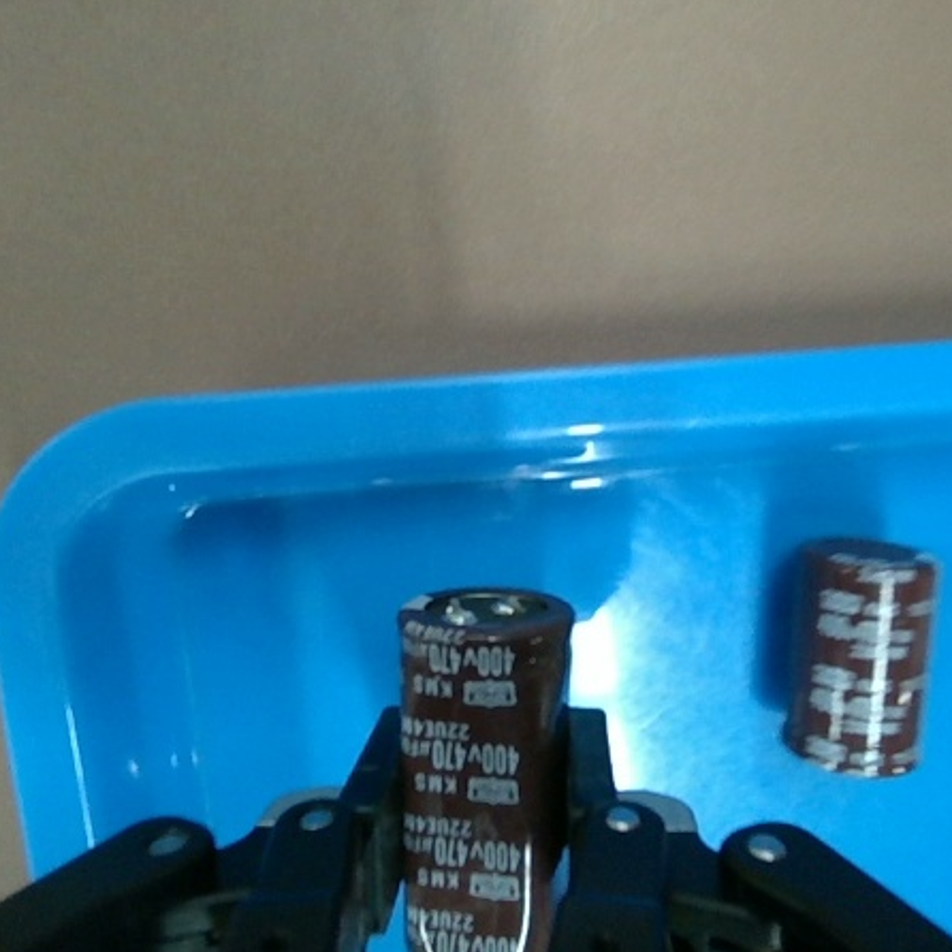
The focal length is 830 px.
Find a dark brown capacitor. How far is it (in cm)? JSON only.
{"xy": [485, 652], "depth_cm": 12.4}
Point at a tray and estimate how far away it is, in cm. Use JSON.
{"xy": [205, 562], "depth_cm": 17.9}
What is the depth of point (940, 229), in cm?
18.6
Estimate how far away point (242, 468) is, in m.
0.148
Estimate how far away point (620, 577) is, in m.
0.190
